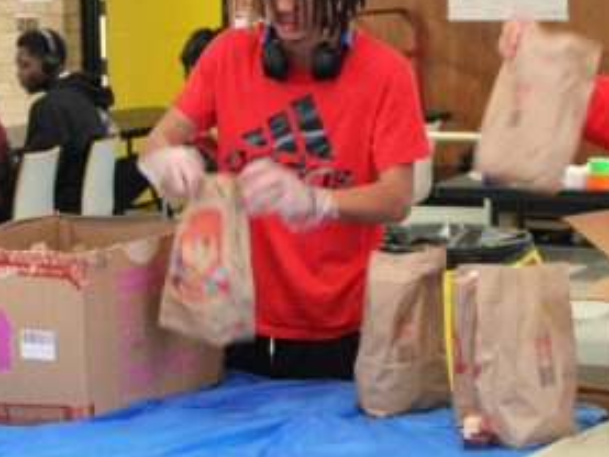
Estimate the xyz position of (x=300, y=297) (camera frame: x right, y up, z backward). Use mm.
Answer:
(-8, -123, -3232)

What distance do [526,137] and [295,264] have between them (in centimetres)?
56

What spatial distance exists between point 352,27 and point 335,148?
0.25 metres

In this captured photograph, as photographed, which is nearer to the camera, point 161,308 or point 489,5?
point 161,308

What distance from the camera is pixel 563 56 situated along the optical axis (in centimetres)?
285

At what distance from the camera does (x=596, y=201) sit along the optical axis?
7003 mm

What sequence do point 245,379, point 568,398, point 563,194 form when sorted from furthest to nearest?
point 563,194 → point 245,379 → point 568,398

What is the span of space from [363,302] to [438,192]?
4181 mm

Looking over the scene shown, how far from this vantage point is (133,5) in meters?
10.9

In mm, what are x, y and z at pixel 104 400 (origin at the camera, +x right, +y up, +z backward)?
(-340, -293, -3112)

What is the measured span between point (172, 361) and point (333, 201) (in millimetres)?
474

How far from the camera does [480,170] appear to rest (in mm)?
2895

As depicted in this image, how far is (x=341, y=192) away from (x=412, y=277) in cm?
20

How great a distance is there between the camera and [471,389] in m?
2.87

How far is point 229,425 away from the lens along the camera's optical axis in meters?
3.04

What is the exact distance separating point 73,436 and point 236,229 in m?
0.43

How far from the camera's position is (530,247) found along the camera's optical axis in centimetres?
495

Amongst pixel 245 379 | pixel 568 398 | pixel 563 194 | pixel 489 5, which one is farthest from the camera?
pixel 489 5

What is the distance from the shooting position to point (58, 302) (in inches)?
120

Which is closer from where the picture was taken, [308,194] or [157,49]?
[308,194]

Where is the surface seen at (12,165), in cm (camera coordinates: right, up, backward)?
(-117, 25, -728)

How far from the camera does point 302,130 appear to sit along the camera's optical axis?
321cm

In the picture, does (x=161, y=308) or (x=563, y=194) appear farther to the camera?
(x=563, y=194)
